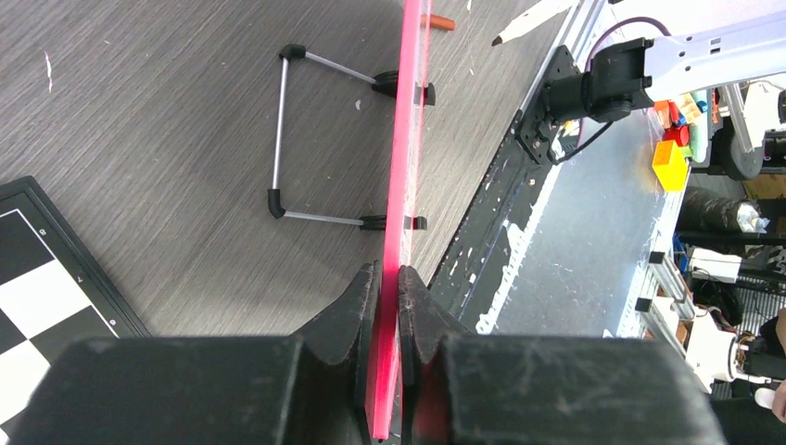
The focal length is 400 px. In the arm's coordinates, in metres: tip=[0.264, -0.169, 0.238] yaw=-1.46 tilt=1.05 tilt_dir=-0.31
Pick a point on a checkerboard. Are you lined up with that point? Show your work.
Checkerboard: at (64, 306)
Going straight down, the gripper lands at: (229, 255)
Offset right in the image ≈ -0.105 m
Offset up in the image ≈ -0.030 m
Image right, in the arm's axes = (cos(yaw), sin(yaw)) = (cos(-1.46), sin(-1.46)) = (0.111, -0.994)
Image up, in the arm's axes = (-sin(yaw), cos(yaw)) = (0.994, 0.111)
Move = offset right × image right + offset up × image up = -0.105 × (0.111, -0.994) + (-0.030) × (0.994, 0.111) = (-0.041, 0.101) m
Goal = tip + move = (0.264, -0.169) + (-0.041, 0.101) = (0.223, -0.068) m
Distance to move = √((-0.041)² + 0.101²) = 0.109 m
Lined up (within 0.02 m)? 0.109 ≥ 0.02, so no
